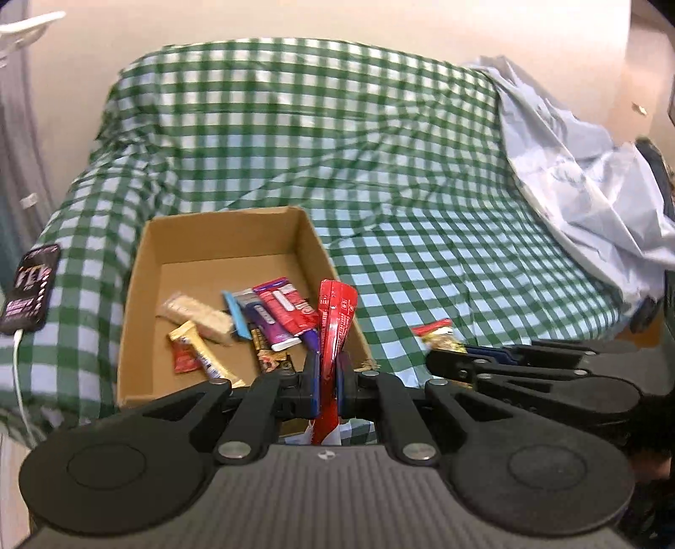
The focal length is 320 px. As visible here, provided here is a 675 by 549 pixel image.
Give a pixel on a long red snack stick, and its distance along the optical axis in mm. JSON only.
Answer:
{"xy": [335, 321], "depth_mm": 162}

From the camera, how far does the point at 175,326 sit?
0.443 metres

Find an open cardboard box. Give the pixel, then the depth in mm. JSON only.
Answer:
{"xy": [219, 236], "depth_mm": 539}

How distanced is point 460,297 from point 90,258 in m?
0.669

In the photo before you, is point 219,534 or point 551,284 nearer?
point 219,534

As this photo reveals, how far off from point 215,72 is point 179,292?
21.97 inches

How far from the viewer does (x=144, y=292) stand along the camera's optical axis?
0.409 m

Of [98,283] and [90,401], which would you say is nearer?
[90,401]

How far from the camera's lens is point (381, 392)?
90 mm

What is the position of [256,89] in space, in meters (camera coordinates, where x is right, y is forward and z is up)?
(-0.181, 0.664, 0.482)

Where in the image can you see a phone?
(29, 287)

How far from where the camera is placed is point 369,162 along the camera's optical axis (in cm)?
78.2

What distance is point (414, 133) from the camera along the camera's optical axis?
80.4 cm

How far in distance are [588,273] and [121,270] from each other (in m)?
1.185

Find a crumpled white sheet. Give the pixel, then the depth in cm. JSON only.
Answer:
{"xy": [582, 177], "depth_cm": 83.5}

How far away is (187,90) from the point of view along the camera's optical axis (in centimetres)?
61.0

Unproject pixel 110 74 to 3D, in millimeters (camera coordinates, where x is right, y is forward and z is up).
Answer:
(-643, 599, 616)

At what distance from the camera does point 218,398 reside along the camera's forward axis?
81 mm

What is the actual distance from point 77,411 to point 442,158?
1.015m

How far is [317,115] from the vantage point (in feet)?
2.421

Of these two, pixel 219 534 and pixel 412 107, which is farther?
pixel 412 107
